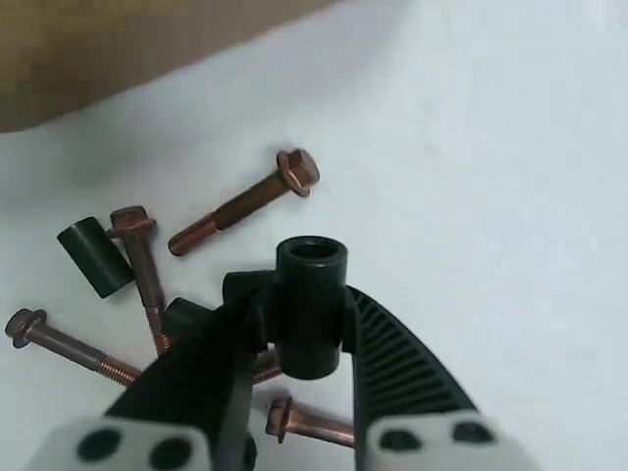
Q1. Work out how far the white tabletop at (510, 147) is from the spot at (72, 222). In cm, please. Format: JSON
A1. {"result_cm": 18.1}

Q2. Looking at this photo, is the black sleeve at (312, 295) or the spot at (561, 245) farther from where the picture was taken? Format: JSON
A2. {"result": "spot at (561, 245)"}

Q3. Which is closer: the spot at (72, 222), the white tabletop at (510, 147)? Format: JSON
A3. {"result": "white tabletop at (510, 147)"}

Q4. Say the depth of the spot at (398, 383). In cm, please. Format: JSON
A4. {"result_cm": 9.3}

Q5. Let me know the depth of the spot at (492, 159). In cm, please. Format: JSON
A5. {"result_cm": 16.4}

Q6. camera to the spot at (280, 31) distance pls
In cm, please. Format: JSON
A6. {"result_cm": 16.0}

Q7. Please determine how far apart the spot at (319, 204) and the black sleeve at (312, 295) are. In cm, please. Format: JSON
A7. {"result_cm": 6.0}

